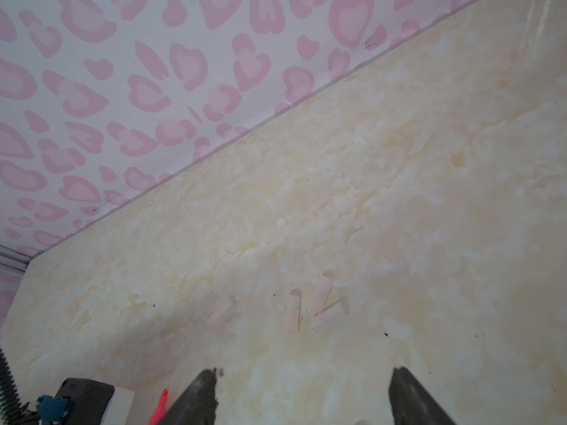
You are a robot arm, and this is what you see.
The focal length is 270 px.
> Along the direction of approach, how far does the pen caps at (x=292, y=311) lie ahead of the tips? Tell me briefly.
Around 16.3 centimeters to go.
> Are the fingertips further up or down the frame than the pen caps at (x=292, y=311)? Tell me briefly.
The fingertips are further down in the frame.
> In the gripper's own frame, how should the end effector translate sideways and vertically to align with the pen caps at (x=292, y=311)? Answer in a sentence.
The gripper should go 0.7 centimeters left and 11.7 centimeters down.
